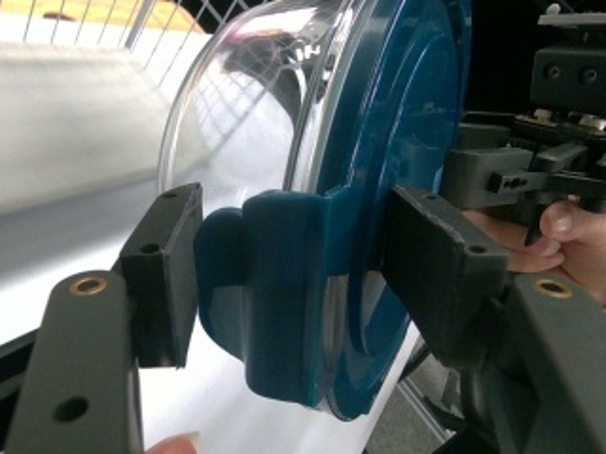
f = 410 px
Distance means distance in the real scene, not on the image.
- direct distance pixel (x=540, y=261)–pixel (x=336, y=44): 218 millimeters
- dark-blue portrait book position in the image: not in frame
